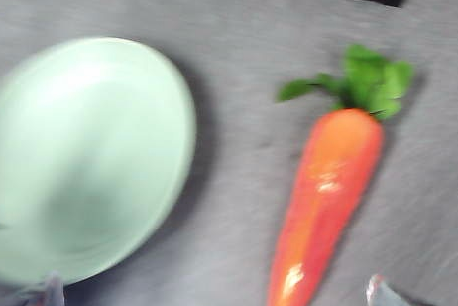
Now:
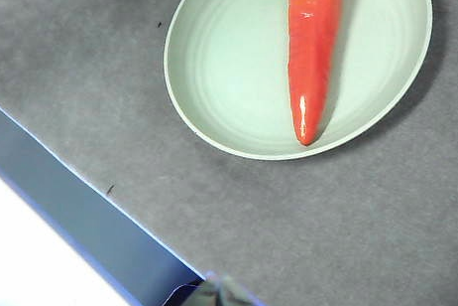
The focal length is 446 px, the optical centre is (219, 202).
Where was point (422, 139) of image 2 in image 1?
[195, 250]
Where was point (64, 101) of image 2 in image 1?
out of view
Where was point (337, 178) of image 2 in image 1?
[122, 299]
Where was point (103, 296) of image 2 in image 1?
out of view
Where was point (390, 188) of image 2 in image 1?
[169, 304]
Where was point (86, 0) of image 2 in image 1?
out of view
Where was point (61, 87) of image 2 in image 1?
out of view
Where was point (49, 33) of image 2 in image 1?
out of view
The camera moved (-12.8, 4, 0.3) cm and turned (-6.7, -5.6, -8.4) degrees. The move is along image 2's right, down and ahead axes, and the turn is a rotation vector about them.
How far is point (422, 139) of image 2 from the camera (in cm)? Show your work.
Same point in image 1: (195, 250)
Lens distortion: small
Without the rotation = (195, 250) rotated by (6.7, 5.6, 8.4) degrees = (236, 197)
Shift in x = 236 - 422 = -186 px
Pixels from centre = 236 - 219 = 17 px
Depth = (focal length × move right - pixels from centre × move ahead) / shift = (446 × (-12.8) - 17 × 0.3) / (-186) = (-5708.8 - 5.1) / (-186) = -5713.9 / (-186) = 30.7 cm
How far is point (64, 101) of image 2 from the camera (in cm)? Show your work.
Same point in image 1: out of view, so can't triangulate
Depth by eye ≈ 42.7 cm
